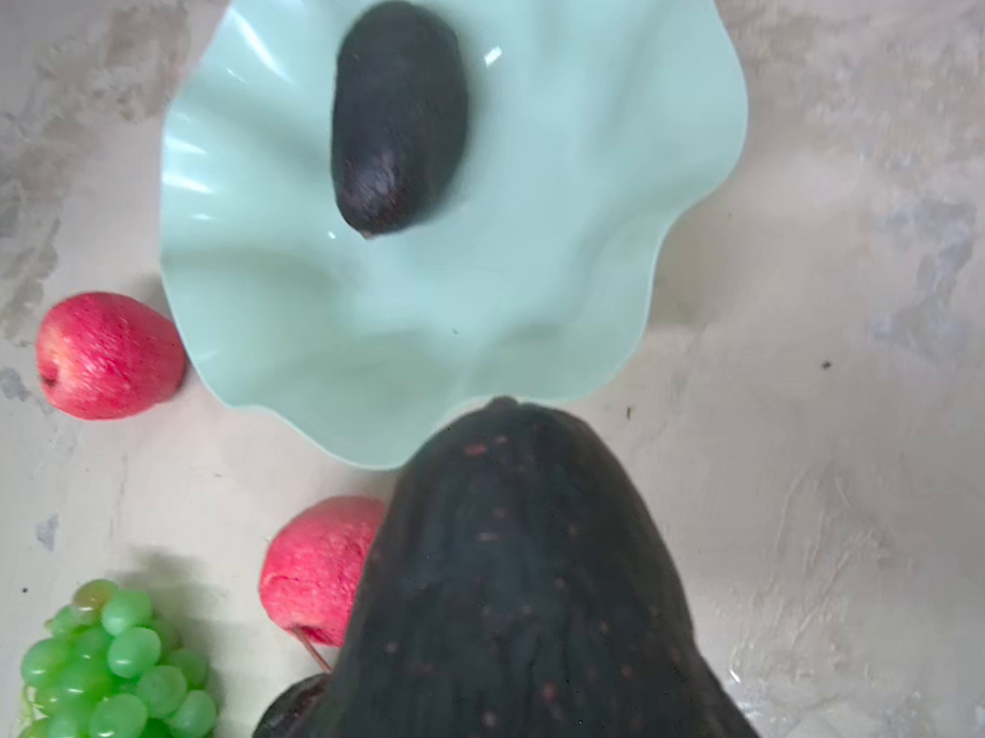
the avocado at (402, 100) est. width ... 0.055 meters
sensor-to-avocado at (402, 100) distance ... 0.231 meters
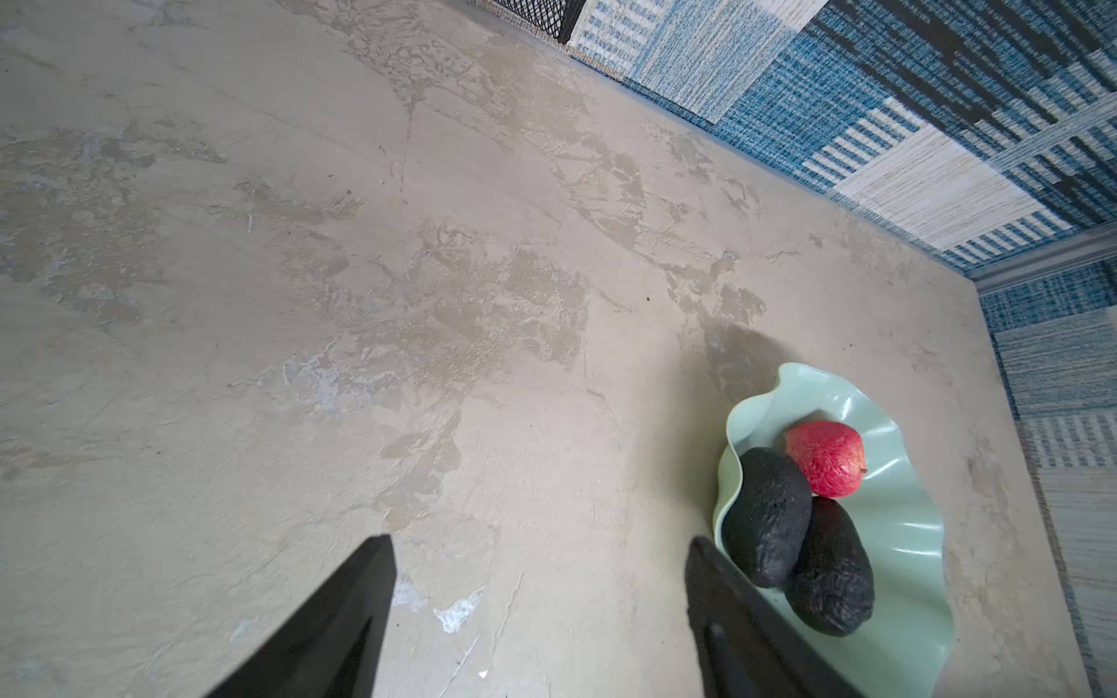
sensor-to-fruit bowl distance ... 0.291 meters
